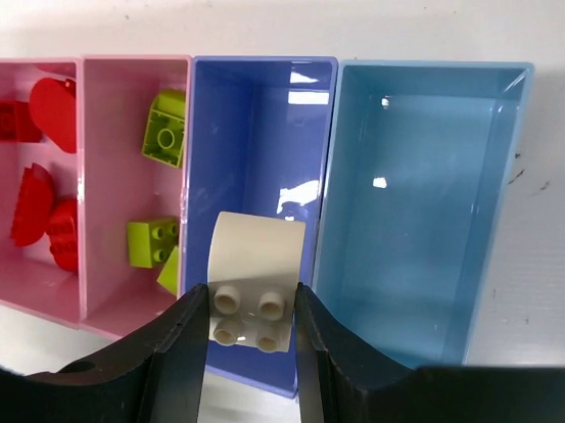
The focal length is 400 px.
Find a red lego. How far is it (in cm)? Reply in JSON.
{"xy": [11, 125], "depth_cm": 31.7}
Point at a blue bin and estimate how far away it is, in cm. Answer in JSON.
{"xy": [425, 133], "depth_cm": 22.6}
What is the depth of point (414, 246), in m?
0.239
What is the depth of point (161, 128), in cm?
27.0
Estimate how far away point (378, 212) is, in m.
0.243
